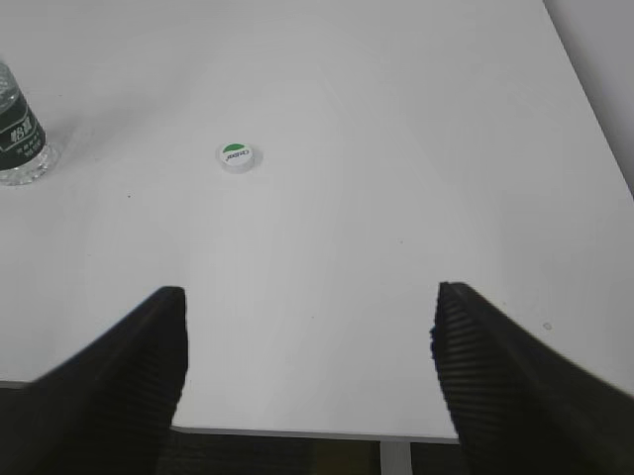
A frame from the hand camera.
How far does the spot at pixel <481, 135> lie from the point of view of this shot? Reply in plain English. Approximately 50.3 cm.
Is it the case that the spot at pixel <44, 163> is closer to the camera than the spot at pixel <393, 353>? No
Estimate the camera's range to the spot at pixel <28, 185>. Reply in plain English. About 43.3 cm.
